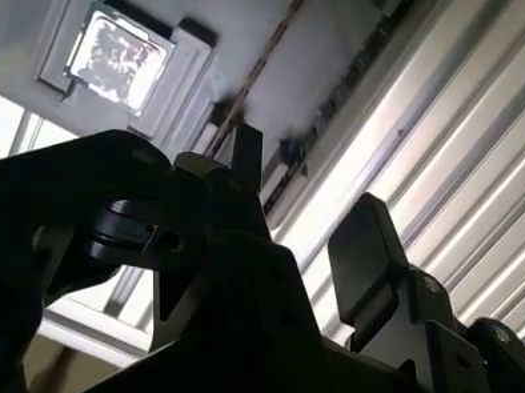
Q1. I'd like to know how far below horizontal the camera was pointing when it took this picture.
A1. 62 deg

